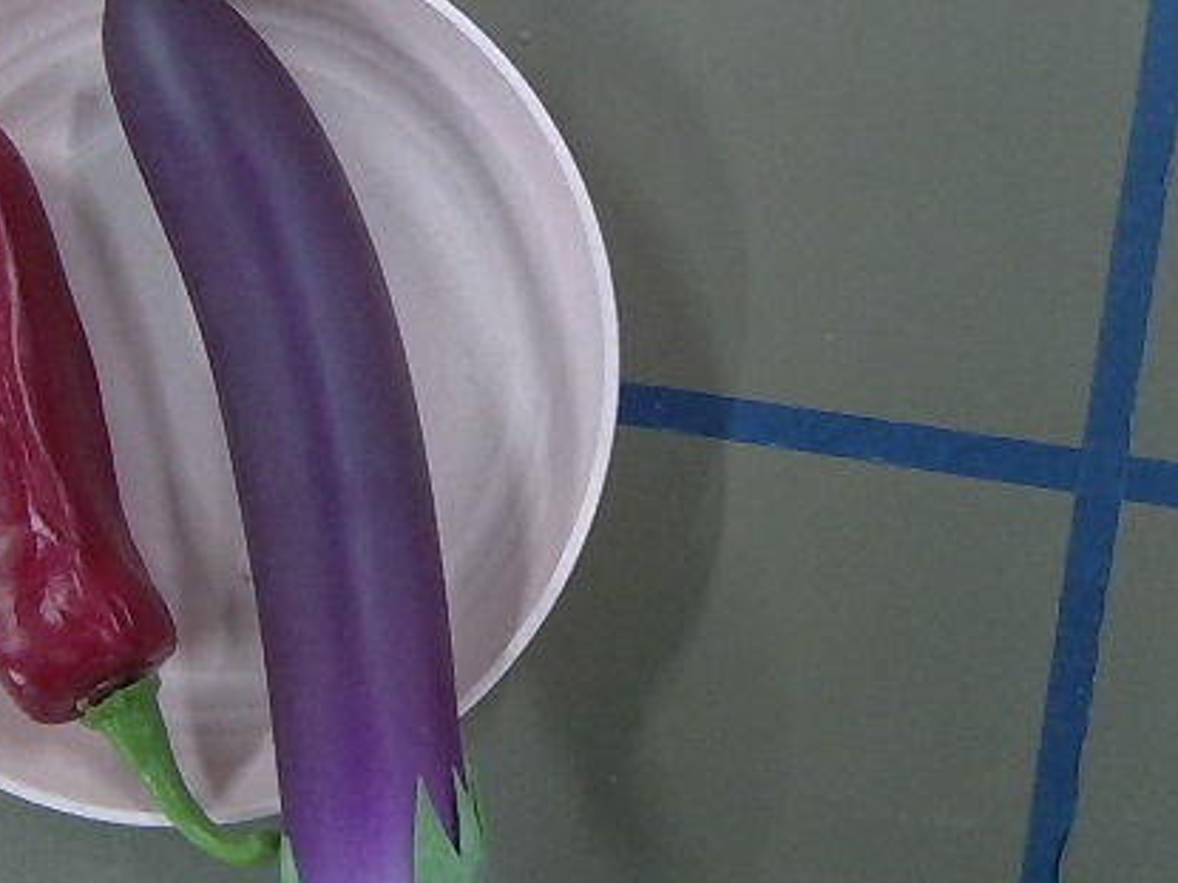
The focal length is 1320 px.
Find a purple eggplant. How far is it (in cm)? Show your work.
Position in the image: (313, 484)
Opposite edges: (243, 510), (426, 472)
Size in pixels = sqrt((426 - 243)^2 + (510 - 472)^2) = 187 px
Actual size ≈ 3.7 cm
Distance from the camera = focal length * actual size / size in pixels = 1320 * 3.7 / 187 = 26.1 cm
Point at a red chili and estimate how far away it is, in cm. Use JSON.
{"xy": [1, 430], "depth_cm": 28.1}
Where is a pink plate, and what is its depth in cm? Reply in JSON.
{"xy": [501, 228], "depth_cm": 29.9}
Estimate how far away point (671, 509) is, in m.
0.303
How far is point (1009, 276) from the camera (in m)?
0.295
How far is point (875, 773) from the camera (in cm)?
29.7
